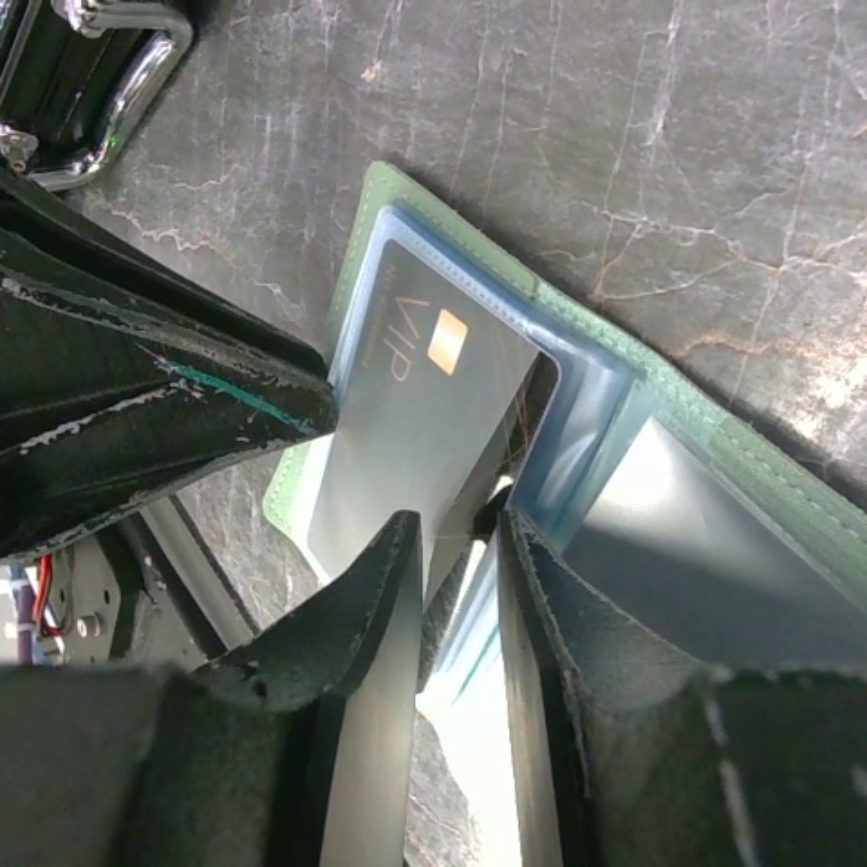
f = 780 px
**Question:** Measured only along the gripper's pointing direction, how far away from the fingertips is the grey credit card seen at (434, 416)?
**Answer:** Around 2.2 cm.

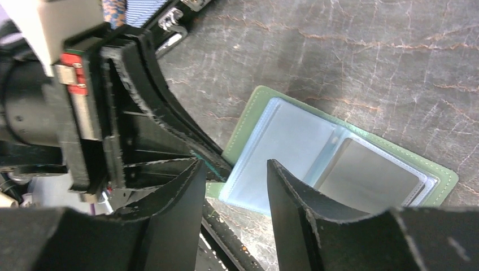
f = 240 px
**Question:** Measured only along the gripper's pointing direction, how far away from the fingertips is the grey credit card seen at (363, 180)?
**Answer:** Around 0.9 cm.

